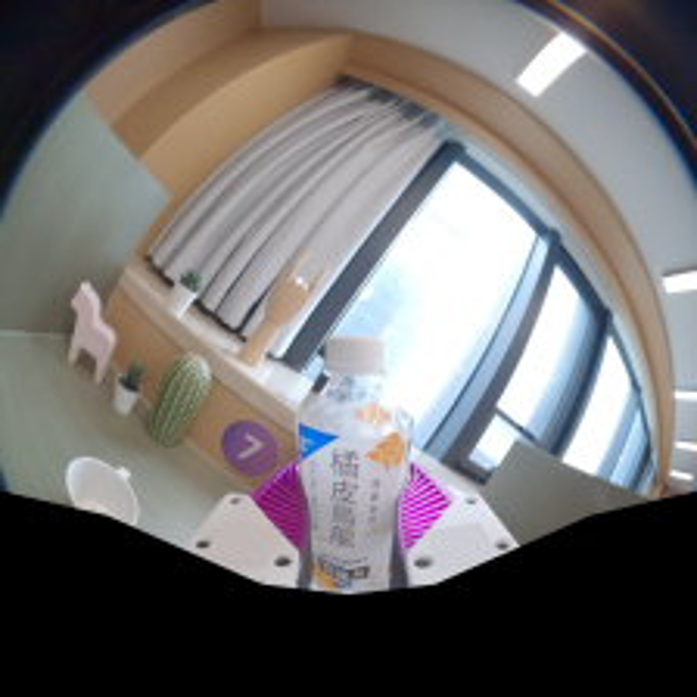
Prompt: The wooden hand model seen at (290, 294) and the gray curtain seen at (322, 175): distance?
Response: Around 51.0 centimetres

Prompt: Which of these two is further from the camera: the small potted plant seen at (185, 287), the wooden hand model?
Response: The wooden hand model

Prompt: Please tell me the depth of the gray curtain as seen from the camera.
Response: Around 78.8 centimetres

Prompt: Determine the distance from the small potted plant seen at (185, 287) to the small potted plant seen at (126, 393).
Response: Around 24.6 centimetres

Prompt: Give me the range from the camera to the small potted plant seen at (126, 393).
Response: Around 35.9 centimetres

